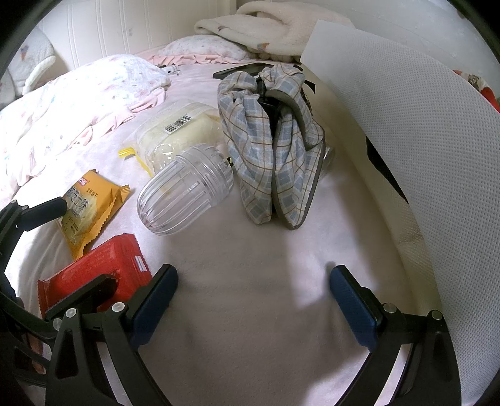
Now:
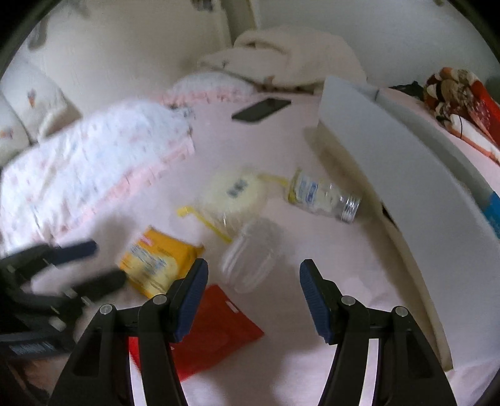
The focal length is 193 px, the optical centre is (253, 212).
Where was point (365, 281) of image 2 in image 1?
[325, 258]
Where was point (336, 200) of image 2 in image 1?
hidden
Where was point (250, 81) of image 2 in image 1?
[243, 46]
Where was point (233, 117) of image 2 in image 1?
[215, 75]
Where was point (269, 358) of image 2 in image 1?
[168, 343]
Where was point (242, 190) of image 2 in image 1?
[182, 125]
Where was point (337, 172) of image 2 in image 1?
hidden
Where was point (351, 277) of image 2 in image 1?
[305, 249]
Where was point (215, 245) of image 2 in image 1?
hidden
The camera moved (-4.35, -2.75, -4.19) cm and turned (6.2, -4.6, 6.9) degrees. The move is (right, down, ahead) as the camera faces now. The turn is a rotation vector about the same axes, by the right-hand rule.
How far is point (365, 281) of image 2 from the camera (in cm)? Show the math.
Same point in image 1: (325, 258)
Lens distortion: too large to triangulate
Depth by eye ~ 14.4 cm
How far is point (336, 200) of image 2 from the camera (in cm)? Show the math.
Same point in image 1: hidden, so can't triangulate
Depth by eye ~ 18.2 cm
